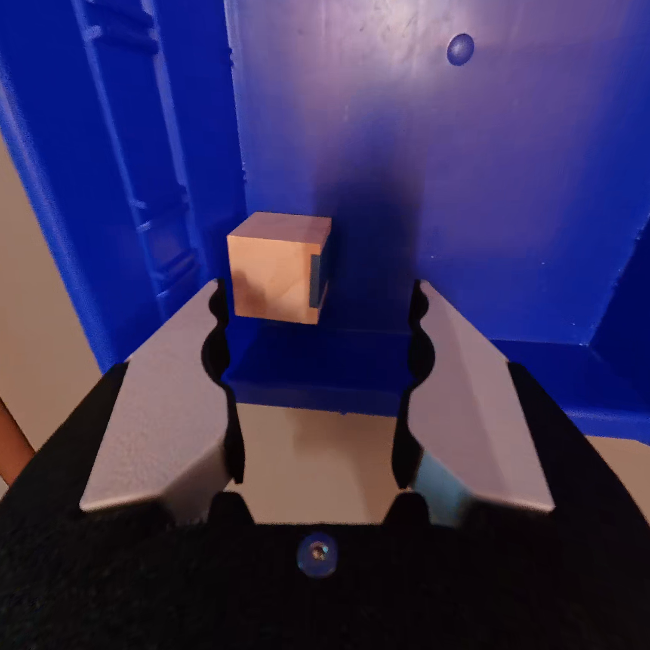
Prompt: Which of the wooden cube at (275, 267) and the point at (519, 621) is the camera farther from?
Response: the wooden cube at (275, 267)

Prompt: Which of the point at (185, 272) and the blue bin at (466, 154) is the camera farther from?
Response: the blue bin at (466, 154)

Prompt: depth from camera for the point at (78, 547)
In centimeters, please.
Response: about 5.4 centimeters

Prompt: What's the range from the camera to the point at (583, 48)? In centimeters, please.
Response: about 12.7 centimeters

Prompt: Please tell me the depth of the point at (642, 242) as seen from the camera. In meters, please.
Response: about 0.157 meters

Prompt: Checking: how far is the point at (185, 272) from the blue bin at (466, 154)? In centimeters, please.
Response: about 12.8 centimeters

